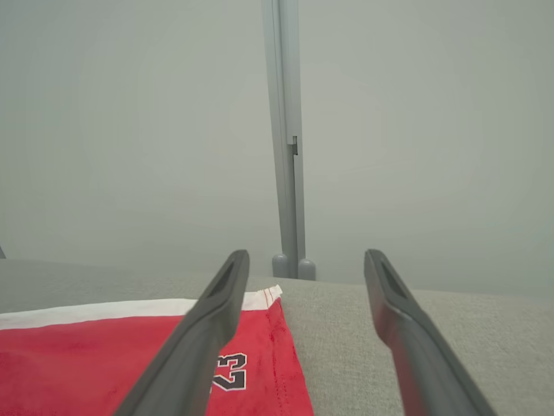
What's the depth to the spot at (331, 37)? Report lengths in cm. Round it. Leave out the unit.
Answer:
48
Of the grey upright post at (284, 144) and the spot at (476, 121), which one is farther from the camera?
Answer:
grey upright post at (284, 144)
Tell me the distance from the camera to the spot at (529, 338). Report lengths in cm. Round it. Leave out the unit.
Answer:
21
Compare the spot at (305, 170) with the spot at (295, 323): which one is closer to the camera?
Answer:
spot at (295, 323)
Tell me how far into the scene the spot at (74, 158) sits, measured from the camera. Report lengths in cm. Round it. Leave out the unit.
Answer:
75
